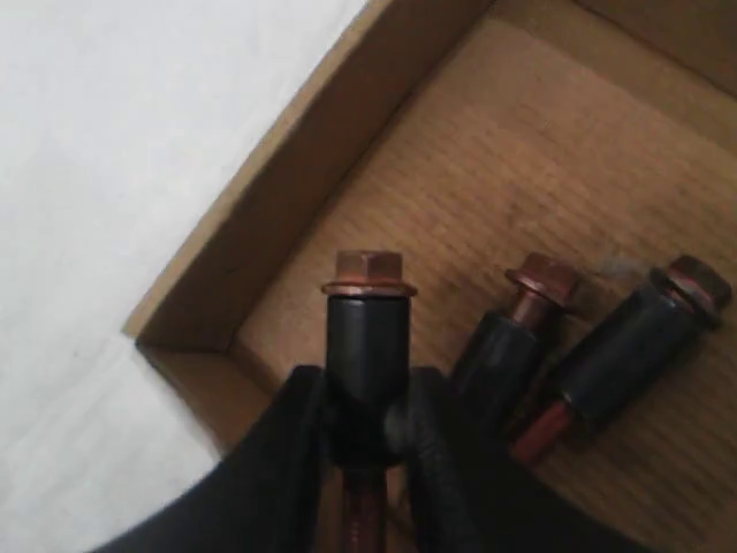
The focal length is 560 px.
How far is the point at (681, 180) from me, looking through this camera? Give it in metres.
0.157 metres.
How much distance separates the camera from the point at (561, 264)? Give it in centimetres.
15.0 centimetres from the camera.
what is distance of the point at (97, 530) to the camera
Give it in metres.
The depth is 0.177 metres.
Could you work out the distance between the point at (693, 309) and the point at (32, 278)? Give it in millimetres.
My estimate is 203 millimetres.
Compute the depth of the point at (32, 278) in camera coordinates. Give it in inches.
Its depth is about 7.8 inches.
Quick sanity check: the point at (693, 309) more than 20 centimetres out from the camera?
No
